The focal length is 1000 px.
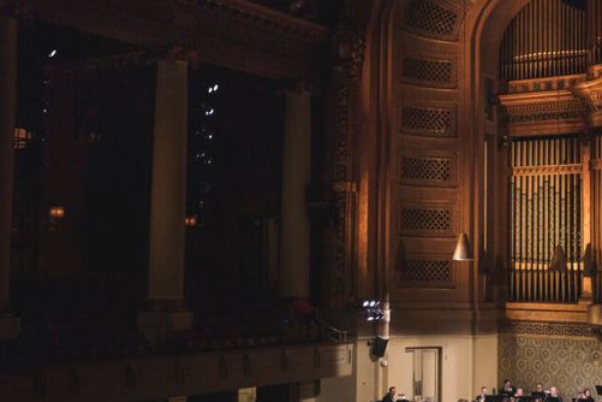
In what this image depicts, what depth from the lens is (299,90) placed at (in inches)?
753

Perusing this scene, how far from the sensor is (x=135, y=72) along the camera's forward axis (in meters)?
20.3

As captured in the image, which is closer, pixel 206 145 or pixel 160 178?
pixel 160 178

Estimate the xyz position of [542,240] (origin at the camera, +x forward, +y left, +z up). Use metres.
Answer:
(20.41, -5.02, -0.81)

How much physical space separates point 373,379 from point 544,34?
8.18m

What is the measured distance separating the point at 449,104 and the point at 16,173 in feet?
27.5

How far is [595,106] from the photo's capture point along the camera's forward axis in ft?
64.0

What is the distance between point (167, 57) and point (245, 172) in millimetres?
5192

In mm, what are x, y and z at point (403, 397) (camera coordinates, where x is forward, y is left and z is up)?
(17507, -1804, -3436)

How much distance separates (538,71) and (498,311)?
5.14m

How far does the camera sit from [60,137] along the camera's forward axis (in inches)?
757

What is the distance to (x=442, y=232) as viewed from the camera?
19.6 metres

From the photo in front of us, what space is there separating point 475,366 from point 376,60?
636cm

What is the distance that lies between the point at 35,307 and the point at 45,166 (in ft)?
9.32

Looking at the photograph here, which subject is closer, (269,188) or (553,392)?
(553,392)

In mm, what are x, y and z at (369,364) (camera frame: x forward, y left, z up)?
(18608, -1290, -3019)

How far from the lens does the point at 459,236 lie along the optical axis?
18.9 meters

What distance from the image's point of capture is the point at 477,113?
20.2m

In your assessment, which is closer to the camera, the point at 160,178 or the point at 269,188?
the point at 160,178

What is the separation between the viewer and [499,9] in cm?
2065

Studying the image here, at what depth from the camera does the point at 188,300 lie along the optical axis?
20.2m
